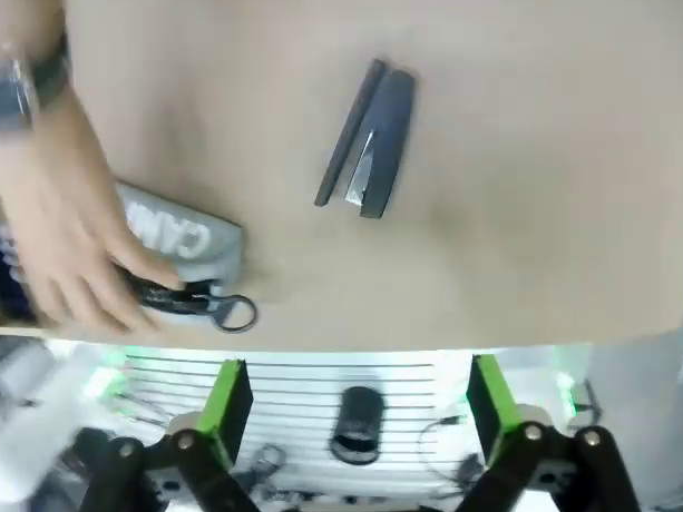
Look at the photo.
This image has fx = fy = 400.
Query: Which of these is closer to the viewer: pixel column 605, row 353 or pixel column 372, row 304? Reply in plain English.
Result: Going with pixel column 372, row 304.
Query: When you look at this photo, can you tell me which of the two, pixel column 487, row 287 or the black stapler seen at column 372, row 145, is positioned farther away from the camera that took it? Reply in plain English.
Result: The more distant is pixel column 487, row 287.
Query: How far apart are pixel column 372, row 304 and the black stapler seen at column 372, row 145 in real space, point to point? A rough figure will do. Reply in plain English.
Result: I get 15 cm.
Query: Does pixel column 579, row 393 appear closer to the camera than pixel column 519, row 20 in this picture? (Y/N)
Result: N
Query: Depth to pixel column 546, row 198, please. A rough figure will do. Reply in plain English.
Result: The depth is 30 cm.
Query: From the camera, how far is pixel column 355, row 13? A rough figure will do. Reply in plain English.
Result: Roughly 27 cm.
